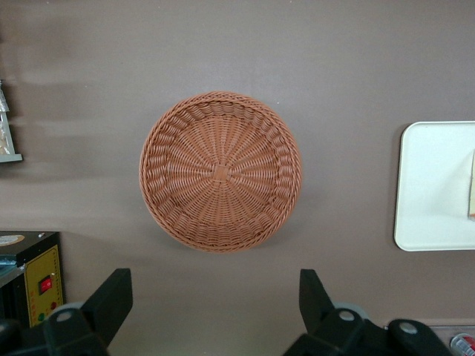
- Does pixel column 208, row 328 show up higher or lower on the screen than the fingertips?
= lower
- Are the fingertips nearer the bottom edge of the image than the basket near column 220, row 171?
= yep
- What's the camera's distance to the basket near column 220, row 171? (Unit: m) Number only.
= 0.565
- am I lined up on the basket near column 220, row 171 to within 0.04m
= yep
